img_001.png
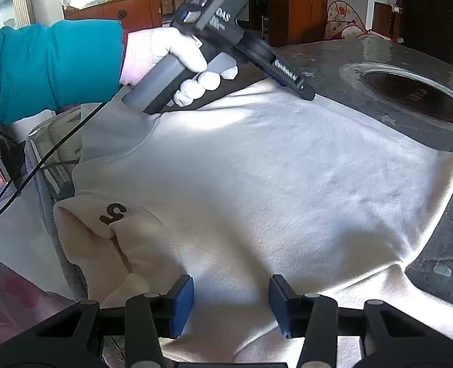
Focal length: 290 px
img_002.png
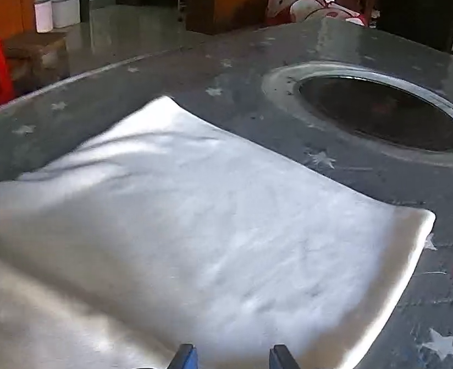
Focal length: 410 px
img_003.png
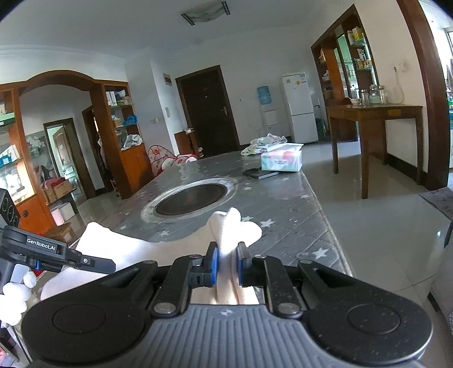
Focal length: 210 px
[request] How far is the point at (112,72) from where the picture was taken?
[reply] 308.7 cm
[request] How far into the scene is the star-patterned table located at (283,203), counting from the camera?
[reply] 46.8 cm
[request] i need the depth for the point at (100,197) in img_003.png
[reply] 407.8 cm
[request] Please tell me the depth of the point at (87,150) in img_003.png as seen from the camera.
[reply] 404.5 cm
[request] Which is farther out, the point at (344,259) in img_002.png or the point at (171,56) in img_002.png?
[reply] the point at (171,56) in img_002.png
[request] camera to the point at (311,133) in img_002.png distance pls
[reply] 42.7 cm
